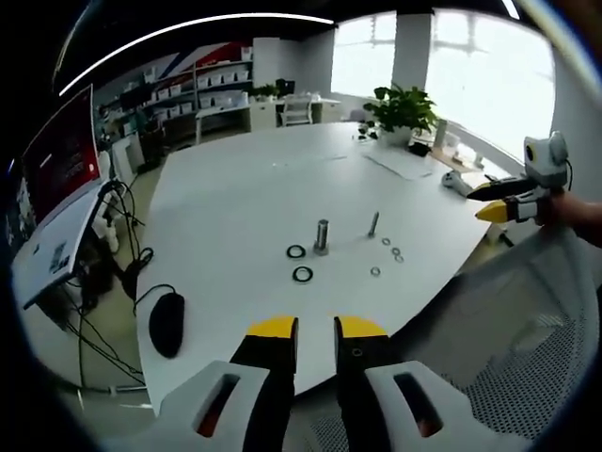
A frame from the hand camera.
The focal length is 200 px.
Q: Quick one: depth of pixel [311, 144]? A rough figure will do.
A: Looks like 85 cm.
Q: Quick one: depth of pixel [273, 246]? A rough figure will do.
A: Looks like 38 cm.
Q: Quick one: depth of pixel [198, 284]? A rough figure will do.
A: Looks like 30 cm.
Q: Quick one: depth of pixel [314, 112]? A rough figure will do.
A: Looks like 331 cm.
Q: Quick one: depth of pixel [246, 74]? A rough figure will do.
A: Looks like 426 cm.
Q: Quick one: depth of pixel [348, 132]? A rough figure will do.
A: Looks like 109 cm.
